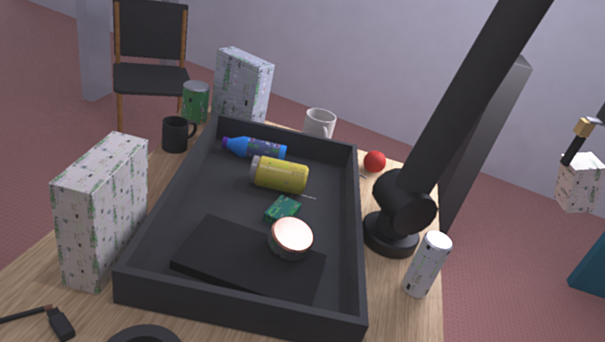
Say which is more distant from the camera: pixel (453, 131) or the plug at (61, 325). Answer: pixel (453, 131)
Camera-to-can at (290, 239) range? Answer: 784 mm
Camera-to-pixel (139, 220) range? Answer: 763 mm
Depth estimate for the box at (241, 84), please. Answer: 1157 mm
